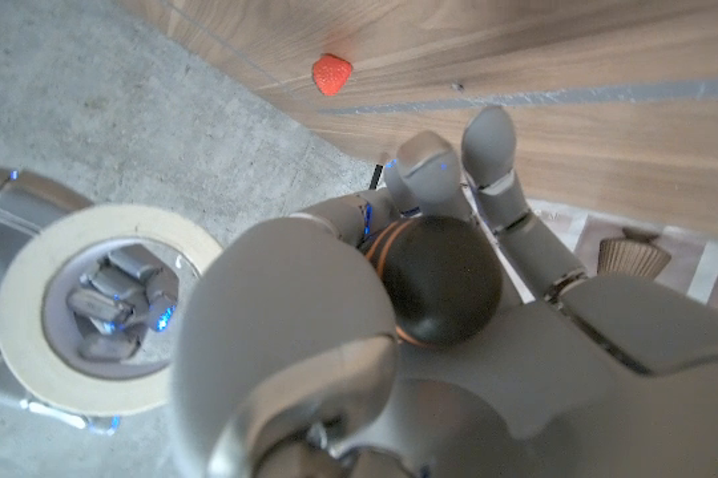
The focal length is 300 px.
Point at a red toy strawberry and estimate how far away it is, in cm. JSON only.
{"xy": [330, 73], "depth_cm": 36.4}
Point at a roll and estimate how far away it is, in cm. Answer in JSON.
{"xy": [99, 304], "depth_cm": 19.2}
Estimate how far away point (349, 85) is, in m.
0.431
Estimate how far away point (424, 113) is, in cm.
40.1
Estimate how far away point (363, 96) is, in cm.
44.4
